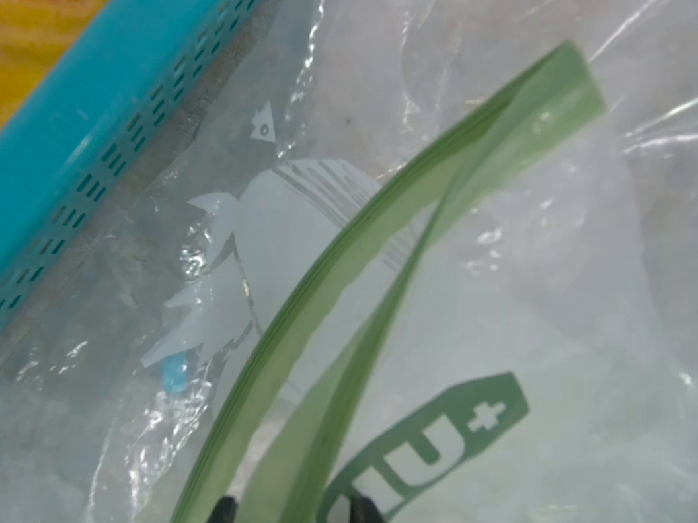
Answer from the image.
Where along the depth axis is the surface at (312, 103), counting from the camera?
7.3 in

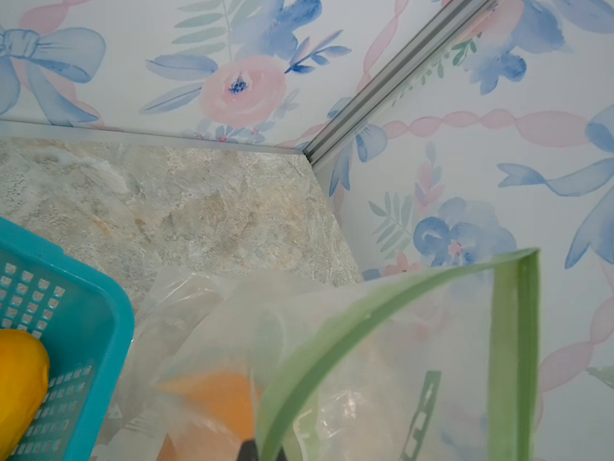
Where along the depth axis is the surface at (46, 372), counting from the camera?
9.3 in

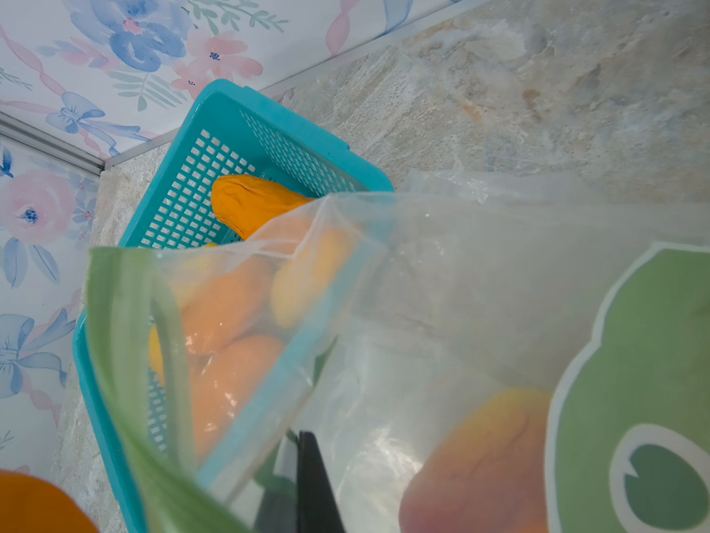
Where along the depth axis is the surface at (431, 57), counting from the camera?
13.5 in

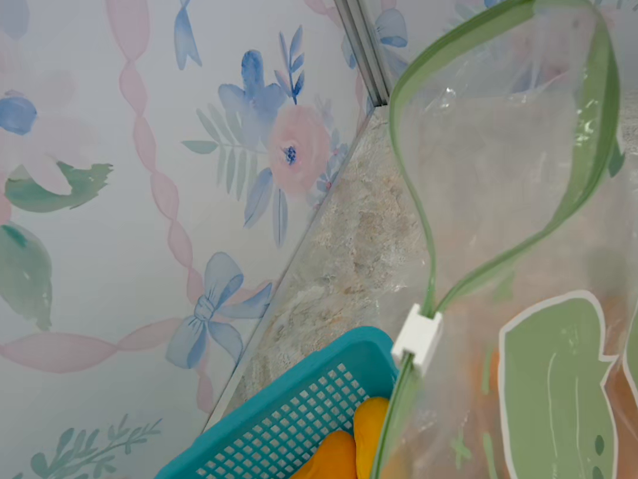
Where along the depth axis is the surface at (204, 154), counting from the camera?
20.1 in

